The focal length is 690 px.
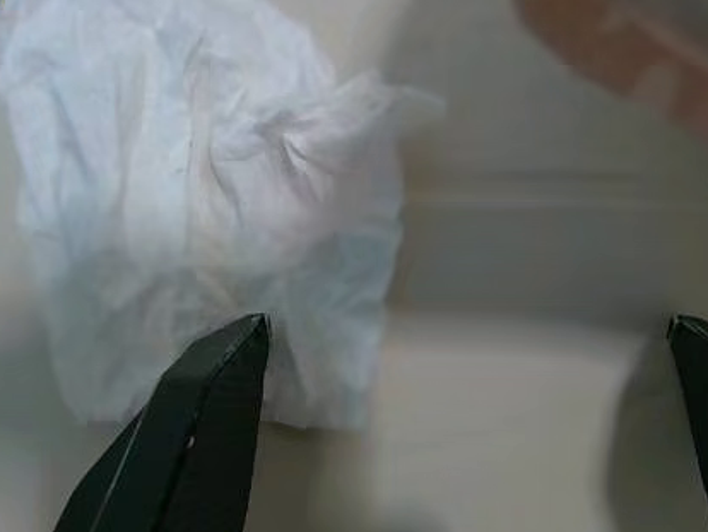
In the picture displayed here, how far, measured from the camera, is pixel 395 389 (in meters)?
0.108

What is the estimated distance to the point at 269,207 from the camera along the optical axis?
0.114 m

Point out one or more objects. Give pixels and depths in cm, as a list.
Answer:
- crumpled tissue (195, 224): 11.5 cm

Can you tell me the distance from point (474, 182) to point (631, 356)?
38 mm

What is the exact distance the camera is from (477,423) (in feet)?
0.347

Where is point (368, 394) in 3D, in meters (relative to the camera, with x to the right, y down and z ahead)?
(0.002, 0.020, 0.108)

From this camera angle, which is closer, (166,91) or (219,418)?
(219,418)

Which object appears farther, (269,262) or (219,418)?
(269,262)

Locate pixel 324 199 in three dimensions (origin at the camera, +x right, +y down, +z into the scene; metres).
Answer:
(-0.005, -0.011, 0.115)

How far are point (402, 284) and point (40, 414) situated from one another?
6.0cm

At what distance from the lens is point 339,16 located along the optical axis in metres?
0.128

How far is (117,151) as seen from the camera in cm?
12.0

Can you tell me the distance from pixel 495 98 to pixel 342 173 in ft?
0.098

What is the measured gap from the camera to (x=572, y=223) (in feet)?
0.365

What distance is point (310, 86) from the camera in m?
0.122

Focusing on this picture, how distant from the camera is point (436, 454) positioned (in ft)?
0.345

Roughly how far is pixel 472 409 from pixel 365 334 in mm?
20
